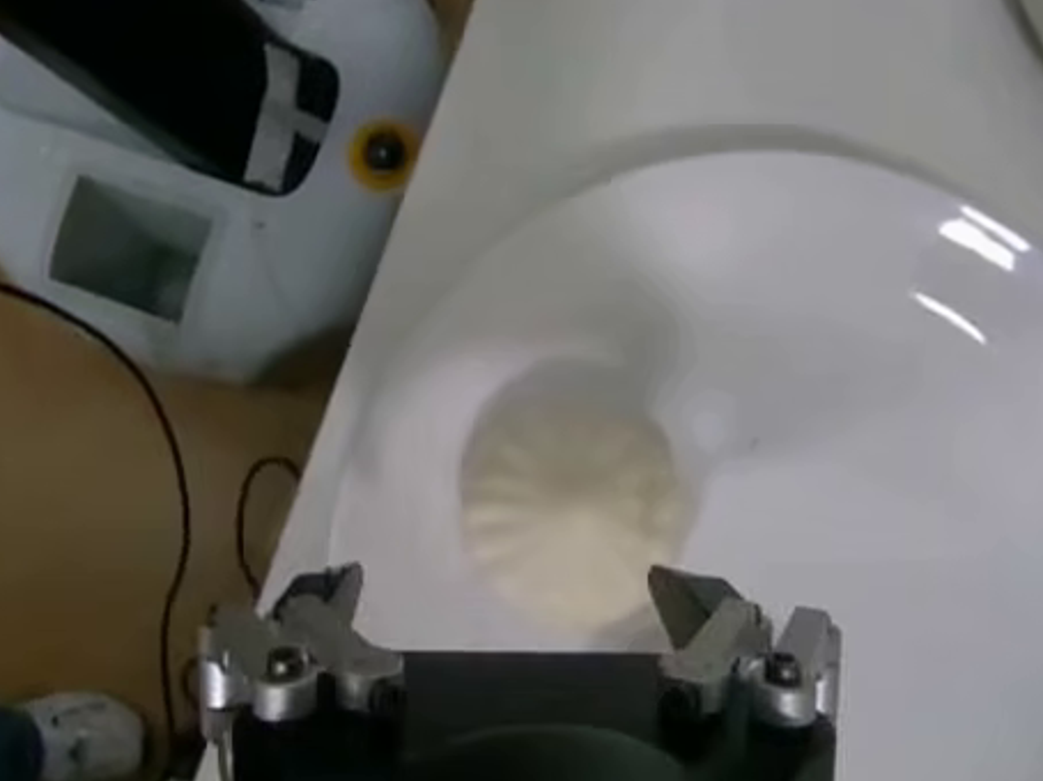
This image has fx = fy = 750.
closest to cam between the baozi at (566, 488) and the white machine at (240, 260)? the baozi
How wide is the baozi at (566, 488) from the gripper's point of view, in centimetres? 7.7 cm
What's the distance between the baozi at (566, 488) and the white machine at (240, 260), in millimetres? 685 mm
